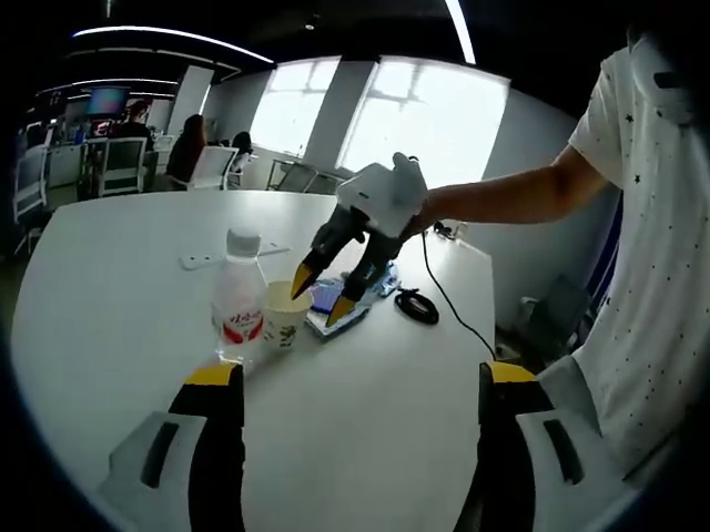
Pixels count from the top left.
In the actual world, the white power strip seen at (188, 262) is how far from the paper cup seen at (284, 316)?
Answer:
My estimate is 29.1 centimetres.
